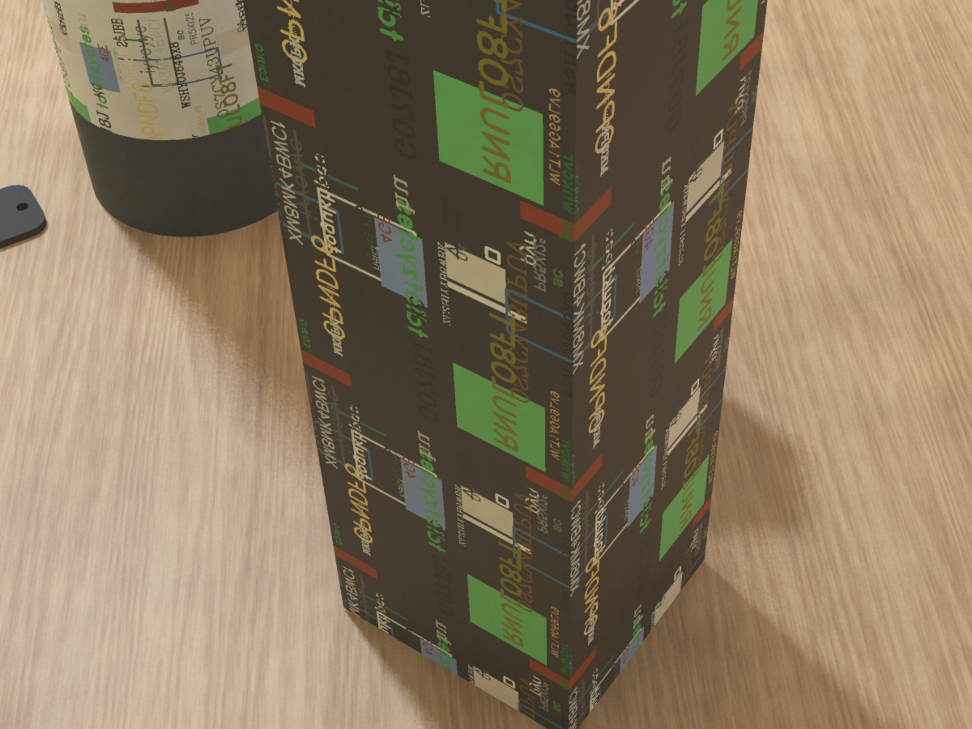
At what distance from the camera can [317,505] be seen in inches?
17.41

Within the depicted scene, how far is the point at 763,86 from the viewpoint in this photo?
566 millimetres

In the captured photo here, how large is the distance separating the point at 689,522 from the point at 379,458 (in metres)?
0.087

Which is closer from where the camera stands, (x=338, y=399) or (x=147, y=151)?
(x=338, y=399)

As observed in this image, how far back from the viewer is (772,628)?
0.410 metres

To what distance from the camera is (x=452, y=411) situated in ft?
1.071

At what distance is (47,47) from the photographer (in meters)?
0.596

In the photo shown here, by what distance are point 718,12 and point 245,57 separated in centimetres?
23.2

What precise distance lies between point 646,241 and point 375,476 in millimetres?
98

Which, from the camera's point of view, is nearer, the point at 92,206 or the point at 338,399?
the point at 338,399

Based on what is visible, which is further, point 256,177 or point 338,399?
point 256,177

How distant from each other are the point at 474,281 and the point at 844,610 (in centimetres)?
17.1

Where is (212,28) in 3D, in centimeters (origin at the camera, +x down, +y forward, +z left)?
(-9.8, 46.8, 8.0)

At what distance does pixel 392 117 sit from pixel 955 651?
0.711 feet

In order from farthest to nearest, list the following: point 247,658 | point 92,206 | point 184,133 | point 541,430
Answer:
point 92,206, point 184,133, point 247,658, point 541,430

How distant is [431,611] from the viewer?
38.9 centimetres

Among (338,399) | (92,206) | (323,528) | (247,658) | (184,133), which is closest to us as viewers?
(338,399)

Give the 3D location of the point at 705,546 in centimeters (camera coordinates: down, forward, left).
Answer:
(4.8, 42.0, -5.8)

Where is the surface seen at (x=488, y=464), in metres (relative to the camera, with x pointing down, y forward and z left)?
(0.021, 0.331, -0.001)

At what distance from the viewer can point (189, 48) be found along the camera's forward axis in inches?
18.48

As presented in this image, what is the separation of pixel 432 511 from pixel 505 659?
0.047 metres

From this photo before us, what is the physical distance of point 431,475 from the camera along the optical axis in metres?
0.348

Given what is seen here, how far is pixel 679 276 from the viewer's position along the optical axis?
320 mm
